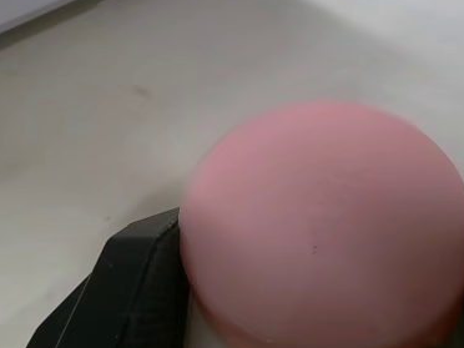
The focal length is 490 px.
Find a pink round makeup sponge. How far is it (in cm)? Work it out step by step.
Position in the image: (328, 233)
Endpoints: (203, 311), (456, 171)
Span in the image = √((456 − 203)² + (311 − 171)²) = 289 px
Real span ≈ 4.8 cm
Depth = focal length × real span ÷ span in the image = 490 × 4.8 ÷ 289 = 8.1 cm
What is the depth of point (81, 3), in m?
0.155
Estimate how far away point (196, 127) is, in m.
0.119
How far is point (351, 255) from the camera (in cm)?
7.4
